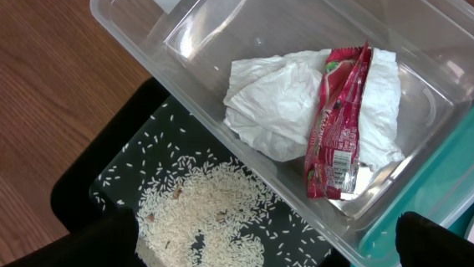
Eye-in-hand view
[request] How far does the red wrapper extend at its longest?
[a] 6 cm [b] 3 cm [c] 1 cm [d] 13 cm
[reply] [d]
